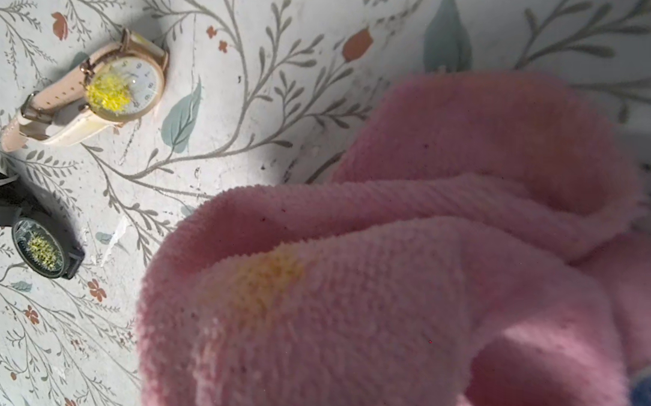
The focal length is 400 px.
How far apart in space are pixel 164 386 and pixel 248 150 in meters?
0.097

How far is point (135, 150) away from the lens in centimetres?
17.0

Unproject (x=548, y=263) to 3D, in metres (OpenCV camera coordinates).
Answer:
(0.045, 0.012, 0.104)

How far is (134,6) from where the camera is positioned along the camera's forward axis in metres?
0.146

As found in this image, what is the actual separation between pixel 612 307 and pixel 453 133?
0.050 meters

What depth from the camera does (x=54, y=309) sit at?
238 mm

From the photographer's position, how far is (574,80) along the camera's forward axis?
0.119 metres

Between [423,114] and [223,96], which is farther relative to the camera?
[223,96]

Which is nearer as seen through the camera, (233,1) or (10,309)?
(233,1)

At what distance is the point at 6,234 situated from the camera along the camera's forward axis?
0.230 metres

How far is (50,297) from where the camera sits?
23.5 centimetres

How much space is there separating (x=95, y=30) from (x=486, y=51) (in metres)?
0.148

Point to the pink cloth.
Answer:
(407,297)

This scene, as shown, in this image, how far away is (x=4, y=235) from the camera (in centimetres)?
23.2

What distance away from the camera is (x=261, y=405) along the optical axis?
0.070m

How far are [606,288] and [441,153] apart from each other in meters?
0.045

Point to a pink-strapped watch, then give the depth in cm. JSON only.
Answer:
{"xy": [124, 81], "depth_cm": 13.9}

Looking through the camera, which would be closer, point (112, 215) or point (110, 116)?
point (110, 116)

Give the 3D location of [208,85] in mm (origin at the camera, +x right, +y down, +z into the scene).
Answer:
(-45, -42, 149)
